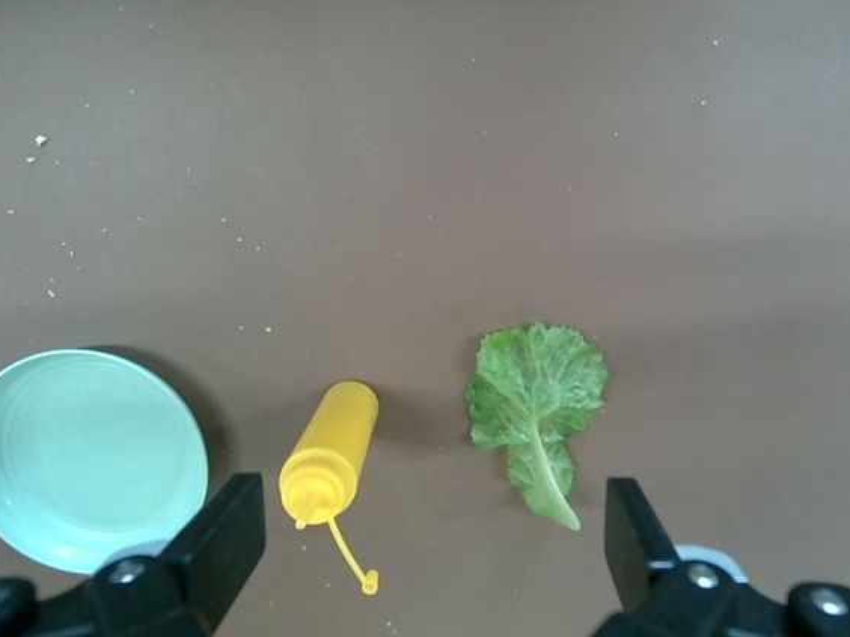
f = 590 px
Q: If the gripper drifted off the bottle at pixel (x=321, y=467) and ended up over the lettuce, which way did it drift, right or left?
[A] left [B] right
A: [B] right
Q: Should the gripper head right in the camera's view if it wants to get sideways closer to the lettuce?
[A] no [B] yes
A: [B] yes
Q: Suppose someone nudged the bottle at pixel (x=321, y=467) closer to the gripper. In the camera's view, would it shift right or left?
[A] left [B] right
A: [B] right
